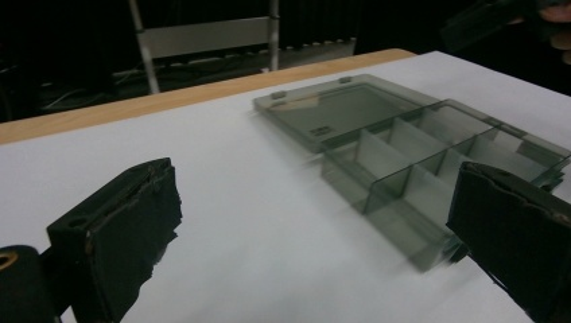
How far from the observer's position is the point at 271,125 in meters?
0.360

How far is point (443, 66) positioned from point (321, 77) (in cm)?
24.9

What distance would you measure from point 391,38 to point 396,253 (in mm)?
1337

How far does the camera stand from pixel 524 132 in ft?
0.965

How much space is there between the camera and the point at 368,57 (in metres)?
0.624

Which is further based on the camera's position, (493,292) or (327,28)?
(327,28)

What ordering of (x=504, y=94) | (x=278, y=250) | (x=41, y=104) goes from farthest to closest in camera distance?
1. (x=41, y=104)
2. (x=504, y=94)
3. (x=278, y=250)

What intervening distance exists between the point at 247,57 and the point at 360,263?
2157 millimetres

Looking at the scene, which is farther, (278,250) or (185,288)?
(278,250)

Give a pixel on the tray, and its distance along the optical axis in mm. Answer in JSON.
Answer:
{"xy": [410, 176], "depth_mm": 251}

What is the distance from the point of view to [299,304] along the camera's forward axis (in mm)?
191

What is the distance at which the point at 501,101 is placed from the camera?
442 mm

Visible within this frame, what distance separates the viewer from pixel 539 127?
38.7 cm

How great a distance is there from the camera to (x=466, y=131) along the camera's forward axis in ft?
0.965

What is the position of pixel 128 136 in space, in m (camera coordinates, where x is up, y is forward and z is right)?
(0.029, 0.330, -0.178)

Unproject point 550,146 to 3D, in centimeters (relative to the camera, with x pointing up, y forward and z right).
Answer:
(1.5, 27.8, 25.3)

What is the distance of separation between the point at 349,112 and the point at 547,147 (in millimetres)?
197

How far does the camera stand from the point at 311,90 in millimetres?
402
